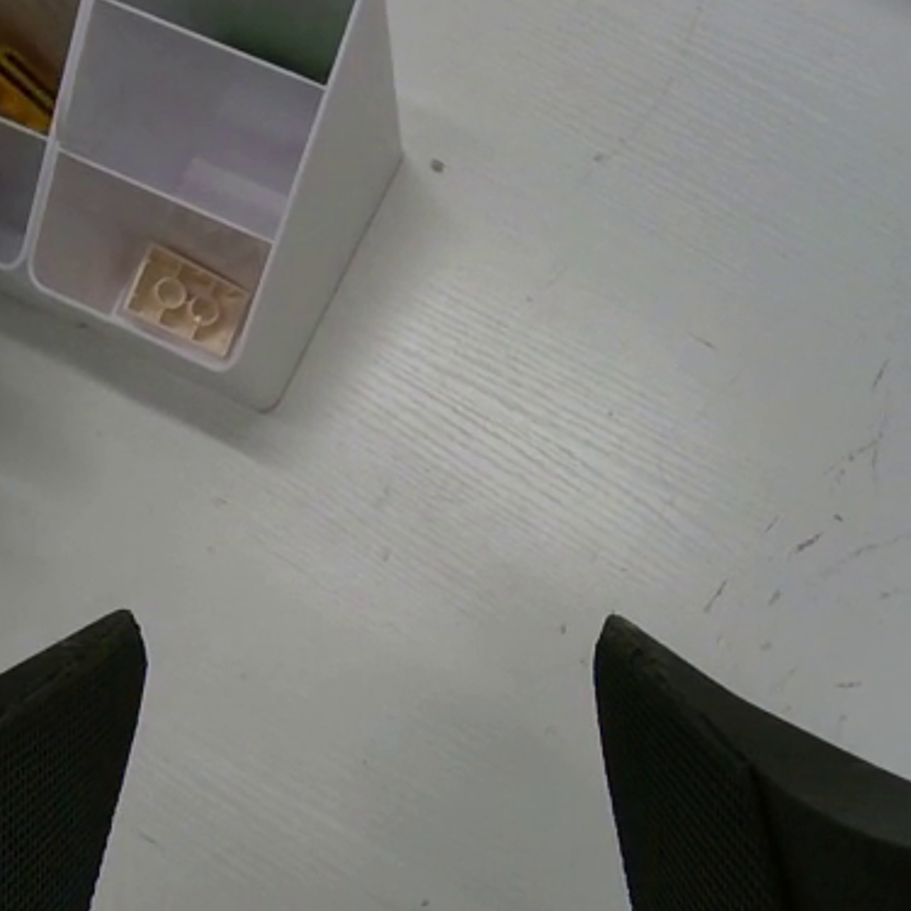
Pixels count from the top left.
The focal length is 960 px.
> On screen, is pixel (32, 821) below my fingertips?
Yes.
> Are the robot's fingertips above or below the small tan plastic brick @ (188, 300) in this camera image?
The robot's fingertips appear below the small tan plastic brick @ (188, 300) in the camera image.
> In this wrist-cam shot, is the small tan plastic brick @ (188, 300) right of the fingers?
No
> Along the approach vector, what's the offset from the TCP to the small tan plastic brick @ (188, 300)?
Around 259 mm to go.
